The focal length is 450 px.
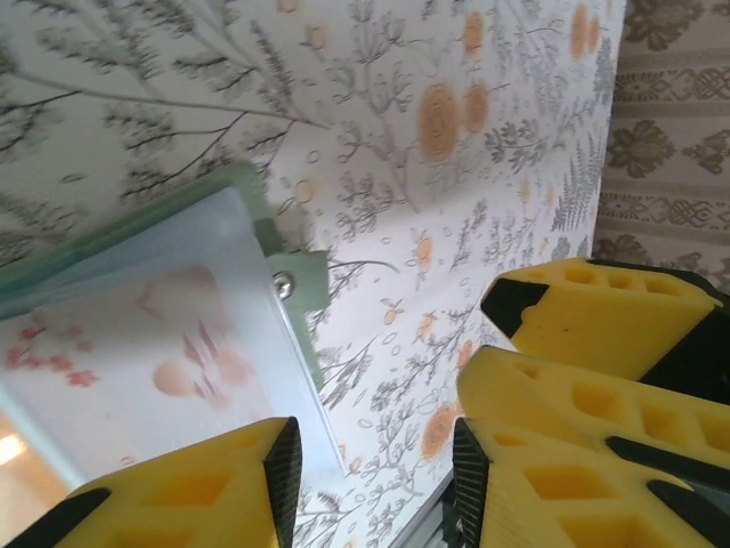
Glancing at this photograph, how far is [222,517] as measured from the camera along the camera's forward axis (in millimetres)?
57

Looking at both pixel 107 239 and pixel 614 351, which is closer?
pixel 107 239

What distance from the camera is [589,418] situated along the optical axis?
0.089m

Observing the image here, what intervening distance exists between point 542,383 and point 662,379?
0.223 feet

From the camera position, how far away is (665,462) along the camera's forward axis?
7.9cm

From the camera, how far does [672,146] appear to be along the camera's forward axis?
1.643 feet

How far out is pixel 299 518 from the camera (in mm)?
209

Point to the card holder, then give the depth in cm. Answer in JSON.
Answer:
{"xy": [171, 321], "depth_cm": 13.4}

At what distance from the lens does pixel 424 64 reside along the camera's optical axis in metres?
0.211

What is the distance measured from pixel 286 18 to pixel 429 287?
0.513 feet

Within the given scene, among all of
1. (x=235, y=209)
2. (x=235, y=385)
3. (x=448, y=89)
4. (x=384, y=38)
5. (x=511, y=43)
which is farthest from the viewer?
(x=511, y=43)

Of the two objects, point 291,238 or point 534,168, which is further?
point 534,168

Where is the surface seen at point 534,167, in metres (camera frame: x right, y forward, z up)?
(0.127, 0.340, 0.082)

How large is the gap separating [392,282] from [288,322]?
0.070 metres

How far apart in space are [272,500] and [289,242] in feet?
0.362

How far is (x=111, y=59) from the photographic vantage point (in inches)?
4.40

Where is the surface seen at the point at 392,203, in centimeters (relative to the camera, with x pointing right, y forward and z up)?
(1.2, 21.5, 3.4)

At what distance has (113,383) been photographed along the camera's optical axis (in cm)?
12.2
